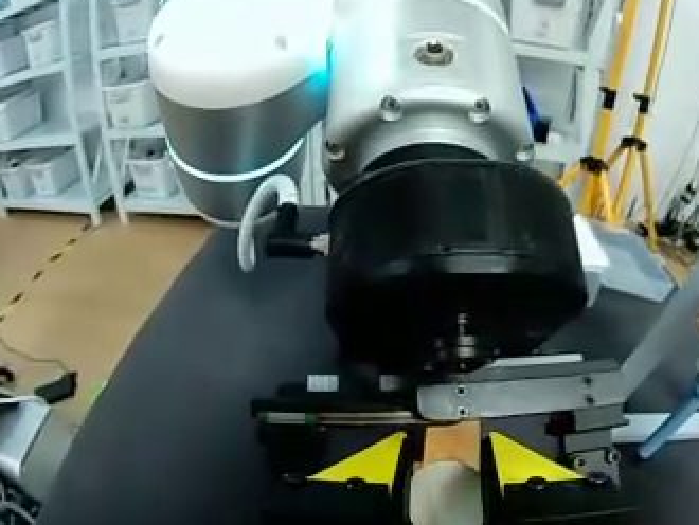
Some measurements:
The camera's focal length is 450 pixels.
Give the depth of the spot at pixel [534, 68] relative to the camera. Report lengths in millimeters. No need to be exact.
Answer: The estimated depth of the spot at pixel [534, 68] from the camera is 1934 millimetres.
Taking the spot at pixel [441, 227] as the closer one, how much farther is the spot at pixel [653, 424] (millimeters)? No need to be exact.
Answer: Compared with the spot at pixel [441, 227], the spot at pixel [653, 424] is farther from the lens by 232 millimetres.
Estimate the real-world distance between the spot at pixel [653, 424] and the spot at pixel [204, 269]. Report lengths in millimeters. No need to be exact.
Answer: The vector from the spot at pixel [653, 424] to the spot at pixel [204, 269] has a length of 556 millimetres.
Which is closer: the spot at pixel [204, 269], the spot at pixel [452, 204]?
Answer: Between the spot at pixel [204, 269] and the spot at pixel [452, 204], the one that comes first in depth is the spot at pixel [452, 204].
Quick check: how far is the spot at pixel [185, 492] from the spot at pixel [441, 227] (millimeters)? No need to be exact.
Answer: The direct distance between the spot at pixel [185, 492] and the spot at pixel [441, 227] works out to 343 millimetres.
Is the spot at pixel [185, 492] more distant from the camera than 200 millimetres?
Answer: yes
Give the depth of the spot at pixel [678, 13] relative to the camera. Report lengths in millimeters. No need to be exact.
Answer: The z-distance from the camera to the spot at pixel [678, 13] is 1532 millimetres.
Length of the straight line joining the spot at pixel [678, 13] and the spot at pixel [452, 204] (millimeters)? No need to be exact.
Answer: In the real scene, the spot at pixel [678, 13] and the spot at pixel [452, 204] are separated by 2472 millimetres, point to point.
